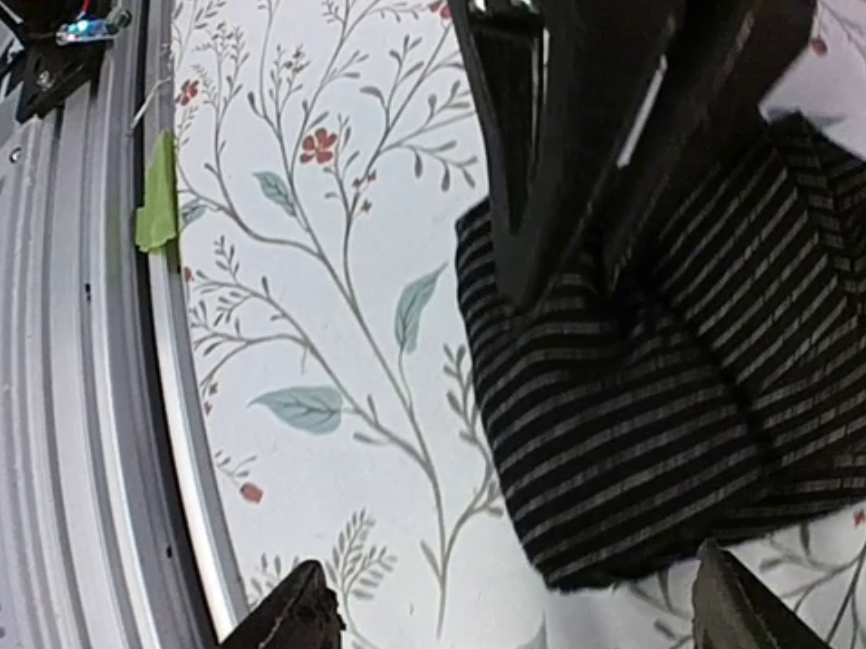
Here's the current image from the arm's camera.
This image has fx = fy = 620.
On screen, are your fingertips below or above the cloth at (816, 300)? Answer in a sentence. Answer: The fingertips appear below the cloth at (816, 300) in the frame.
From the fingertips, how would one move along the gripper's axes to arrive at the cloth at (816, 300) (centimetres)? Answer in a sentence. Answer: Move 6.9 centimeters to the right, 2.7 centimeters up and 5.1 centimeters forward.
